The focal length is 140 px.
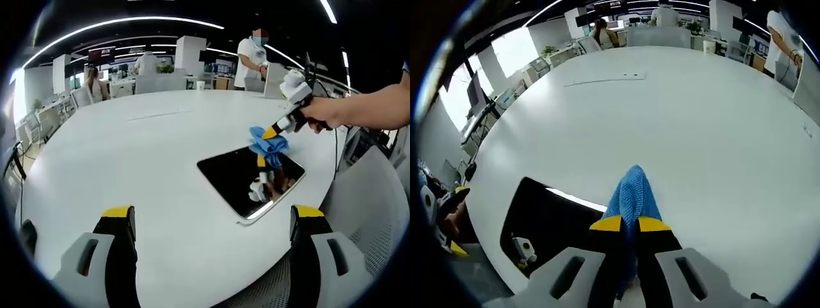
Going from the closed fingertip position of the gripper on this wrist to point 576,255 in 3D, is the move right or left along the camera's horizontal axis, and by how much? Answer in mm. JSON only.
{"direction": "left", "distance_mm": 35}

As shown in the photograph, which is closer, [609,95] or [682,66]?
[609,95]

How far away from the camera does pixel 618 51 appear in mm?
668

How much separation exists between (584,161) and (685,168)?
14.8 centimetres

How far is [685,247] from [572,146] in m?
0.229

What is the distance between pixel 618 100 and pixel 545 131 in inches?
7.20

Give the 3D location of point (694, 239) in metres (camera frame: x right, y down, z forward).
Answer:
(0.080, 0.093, 0.115)

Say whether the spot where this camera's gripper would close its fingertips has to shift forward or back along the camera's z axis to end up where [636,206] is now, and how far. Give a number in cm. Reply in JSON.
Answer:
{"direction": "back", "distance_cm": 2.8}

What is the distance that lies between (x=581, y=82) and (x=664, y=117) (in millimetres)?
340

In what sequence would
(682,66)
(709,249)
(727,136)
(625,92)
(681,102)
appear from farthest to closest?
(682,66), (625,92), (681,102), (727,136), (709,249)

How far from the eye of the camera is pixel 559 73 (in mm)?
606

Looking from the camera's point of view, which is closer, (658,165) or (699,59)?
(658,165)

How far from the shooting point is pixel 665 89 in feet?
0.935

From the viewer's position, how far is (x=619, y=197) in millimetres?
109

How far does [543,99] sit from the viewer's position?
0.409m

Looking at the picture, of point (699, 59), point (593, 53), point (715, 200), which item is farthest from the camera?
point (593, 53)

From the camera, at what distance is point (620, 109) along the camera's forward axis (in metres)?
0.263

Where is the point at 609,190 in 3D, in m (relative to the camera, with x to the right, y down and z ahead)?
(-0.018, 0.044, 0.167)

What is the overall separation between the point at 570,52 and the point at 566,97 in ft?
12.603

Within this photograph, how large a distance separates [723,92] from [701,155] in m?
0.252

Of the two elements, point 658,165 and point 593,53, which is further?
point 593,53

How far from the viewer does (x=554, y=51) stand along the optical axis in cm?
264.8

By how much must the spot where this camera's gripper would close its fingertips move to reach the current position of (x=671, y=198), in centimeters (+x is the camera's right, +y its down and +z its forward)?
(4.6, -0.5, 2.1)

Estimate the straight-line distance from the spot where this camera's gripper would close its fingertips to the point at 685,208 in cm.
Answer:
6.4

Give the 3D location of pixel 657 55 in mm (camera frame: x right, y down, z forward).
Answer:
(166, -483, 496)

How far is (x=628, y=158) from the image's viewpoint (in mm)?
192

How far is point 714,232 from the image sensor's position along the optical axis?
0.369ft
